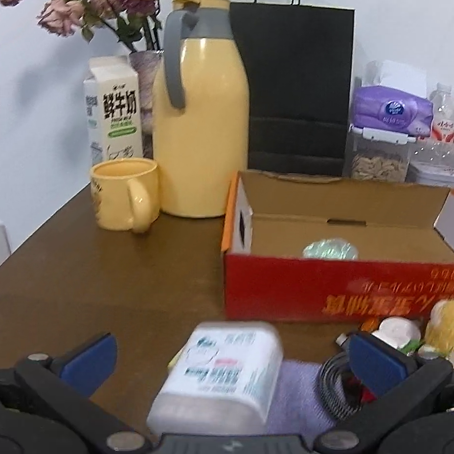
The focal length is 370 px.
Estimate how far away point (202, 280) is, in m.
0.377
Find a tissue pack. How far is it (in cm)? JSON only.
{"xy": [378, 106], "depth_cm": 53.0}
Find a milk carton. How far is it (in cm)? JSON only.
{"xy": [112, 82], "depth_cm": 50.3}
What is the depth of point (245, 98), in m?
0.479
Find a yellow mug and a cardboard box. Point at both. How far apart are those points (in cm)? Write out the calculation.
Yellow mug: pixel (123, 186), depth ≈ 44.2 cm
Cardboard box: pixel (419, 238), depth ≈ 47.3 cm
Difference in the image plane ≈ 40.9 cm
Depth difference = 47.3 - 44.2 = 3.1 cm
Total distance = sqrt(difference in the image plane^2 + depth difference^2) = sqrt(40.9^2 + 3.1^2) = 41.0 cm
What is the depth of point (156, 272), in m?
0.387
